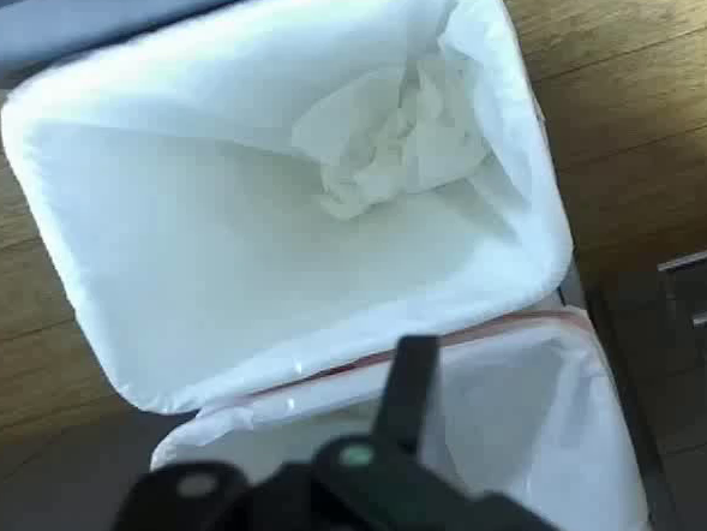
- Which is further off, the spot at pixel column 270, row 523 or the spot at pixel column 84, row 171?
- The spot at pixel column 84, row 171
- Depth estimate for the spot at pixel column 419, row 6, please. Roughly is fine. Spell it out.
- Six hundred eighty-seven millimetres
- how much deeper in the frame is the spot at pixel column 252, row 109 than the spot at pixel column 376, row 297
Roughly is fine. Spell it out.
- One hundred fifty-seven millimetres
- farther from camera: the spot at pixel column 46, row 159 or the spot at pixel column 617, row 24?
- The spot at pixel column 617, row 24
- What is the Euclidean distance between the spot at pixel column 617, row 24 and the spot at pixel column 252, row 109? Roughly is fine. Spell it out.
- Six hundred thirty-seven millimetres
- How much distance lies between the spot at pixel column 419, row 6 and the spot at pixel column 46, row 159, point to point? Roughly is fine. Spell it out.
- Three hundred one millimetres
